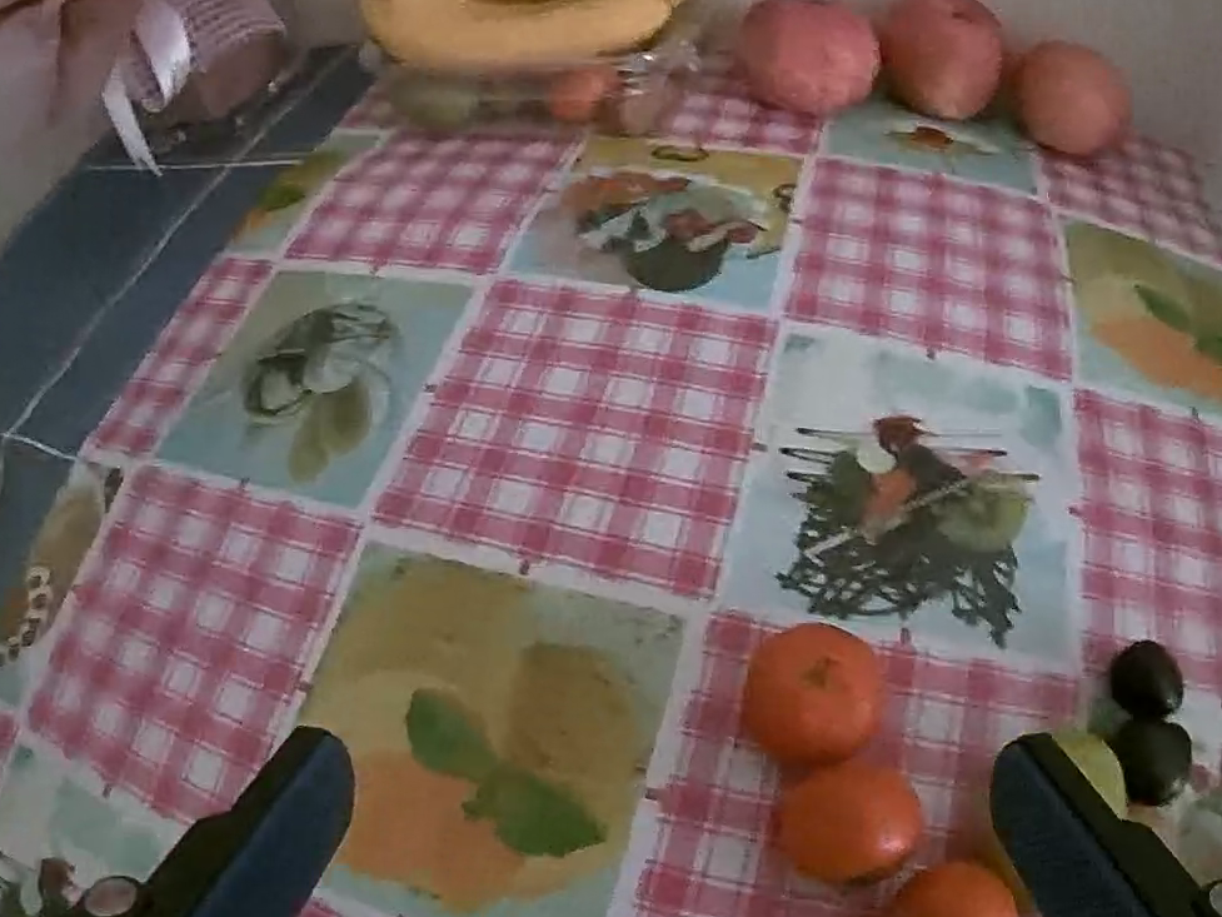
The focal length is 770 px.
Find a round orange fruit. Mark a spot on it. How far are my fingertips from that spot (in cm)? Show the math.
Where the fingertips would meet: pixel (663, 708), depth ≈ 13.1 cm
Round orange fruit: pixel (814, 679), depth ≈ 19.5 cm
Ahead = object depth - fingertip depth = 19.5 - 13.1 = 6.4 cm
Right of the fingertips ≈ 3.9 cm
Down from the fingertips ≈ 1.0 cm
Straight-line distance = √(ahead² + right² + down²) = √(6.4² + 3.9² + 1.0²) = 7.6 cm
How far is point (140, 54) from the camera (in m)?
0.306
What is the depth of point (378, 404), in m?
0.289
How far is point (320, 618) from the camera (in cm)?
24.2
